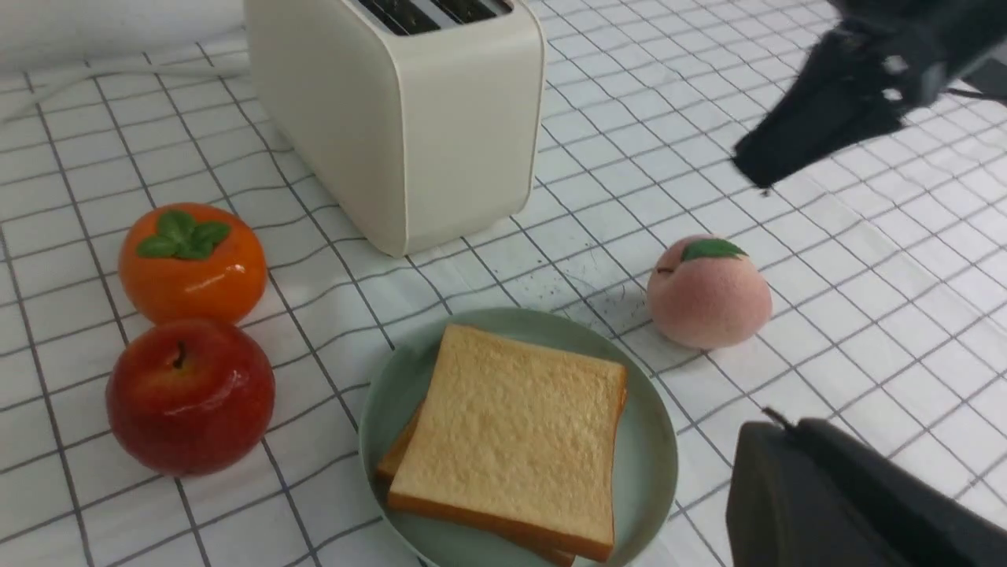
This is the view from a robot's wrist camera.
How far away does the cream bread machine near <409, 142> sit from the point where this was shot?
A. 413 millimetres
B. 841 millimetres
C. 1711 millimetres
A
How far away does the pink peach near <708, 292> sit from the point where this was shot?
A. 433 millimetres
B. 676 millimetres
A
How far away does the orange persimmon near <193, 264> sit from the point where this was shot?
A. 405 millimetres
B. 1167 millimetres
C. 1981 millimetres
D. 688 millimetres
A
How far away does the mint-green plate near <653, 465> sit from the point where this was shot?
A. 103 millimetres
B. 51 millimetres
C. 415 millimetres
D. 207 millimetres
C
How far away does the red apple near <189, 394> sit from the point where this was shot?
A. 337 millimetres
B. 1142 millimetres
C. 620 millimetres
D. 183 millimetres
A
how wide the pink peach near <708, 292> is?
A. 196 millimetres
B. 43 millimetres
C. 118 millimetres
D. 71 millimetres
D
